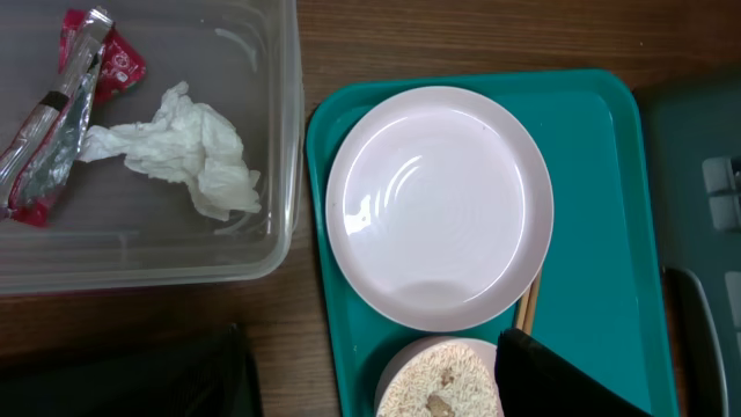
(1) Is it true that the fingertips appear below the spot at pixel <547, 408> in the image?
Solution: Nope.
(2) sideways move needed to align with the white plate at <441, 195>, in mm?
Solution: Right: 56 mm.
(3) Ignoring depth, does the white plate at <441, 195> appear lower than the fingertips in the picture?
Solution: Nope.
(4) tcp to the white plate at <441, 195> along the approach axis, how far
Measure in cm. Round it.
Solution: Approx. 21 cm.
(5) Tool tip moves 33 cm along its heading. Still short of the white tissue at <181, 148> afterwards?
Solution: Nope.
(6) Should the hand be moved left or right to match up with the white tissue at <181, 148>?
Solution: Left.
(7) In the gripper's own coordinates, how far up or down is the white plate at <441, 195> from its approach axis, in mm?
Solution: Down: 51 mm.
